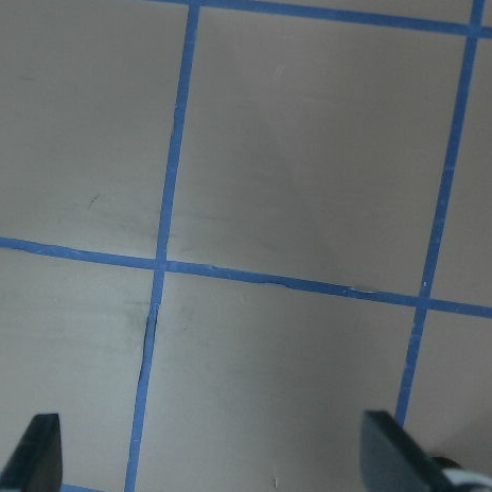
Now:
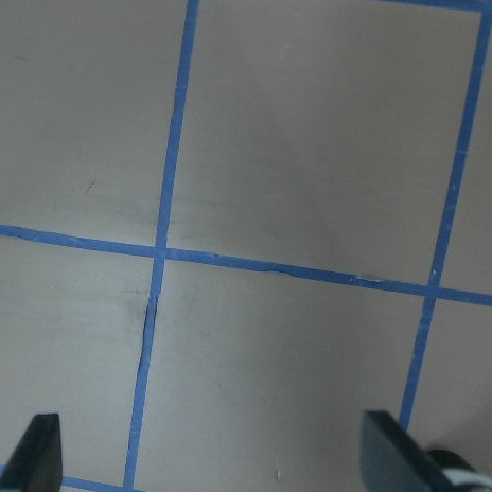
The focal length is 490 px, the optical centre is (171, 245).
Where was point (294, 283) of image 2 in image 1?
[290, 295]
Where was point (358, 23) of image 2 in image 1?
[349, 46]
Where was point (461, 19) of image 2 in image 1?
[447, 42]
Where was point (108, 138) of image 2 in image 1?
[110, 155]
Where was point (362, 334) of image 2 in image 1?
[356, 344]
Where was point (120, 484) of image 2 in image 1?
[120, 491]
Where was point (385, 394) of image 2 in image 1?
[380, 403]
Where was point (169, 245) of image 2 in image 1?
[169, 258]
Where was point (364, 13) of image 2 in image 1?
[354, 36]
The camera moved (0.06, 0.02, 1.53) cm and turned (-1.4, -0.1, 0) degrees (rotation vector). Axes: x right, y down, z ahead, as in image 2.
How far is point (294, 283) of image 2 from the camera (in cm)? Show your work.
Match in image 1: (290, 295)
Lens distortion: small
With the camera's turn undone = (290, 295) rotated by (1.4, 0.1, 0) degrees = (291, 283)
Shift in x = 291 - 294 = -3 px, too small to triangulate
Depth ≈ 43.6 cm
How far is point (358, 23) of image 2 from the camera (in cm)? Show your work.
Match in image 1: (349, 46)
Lens distortion: small
With the camera's turn undone = (349, 46) rotated by (1.4, 0.1, 0) degrees = (352, 32)
Shift in y = 32 - 23 = 9 px, too small to triangulate
Depth ≈ 40.5 cm
